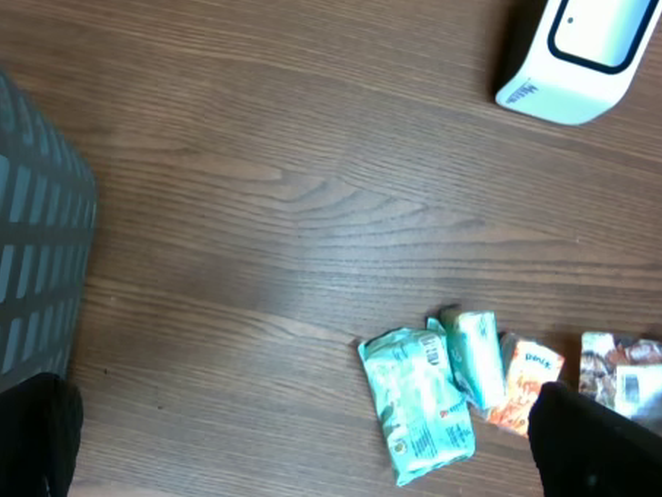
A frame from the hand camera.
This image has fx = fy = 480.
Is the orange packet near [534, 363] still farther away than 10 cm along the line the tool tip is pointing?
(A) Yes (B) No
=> (A)
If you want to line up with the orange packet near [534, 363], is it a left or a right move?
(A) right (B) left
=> (A)
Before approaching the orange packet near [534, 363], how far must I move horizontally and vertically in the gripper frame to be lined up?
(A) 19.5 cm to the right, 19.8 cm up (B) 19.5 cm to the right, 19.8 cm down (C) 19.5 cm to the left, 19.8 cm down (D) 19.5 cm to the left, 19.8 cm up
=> (B)
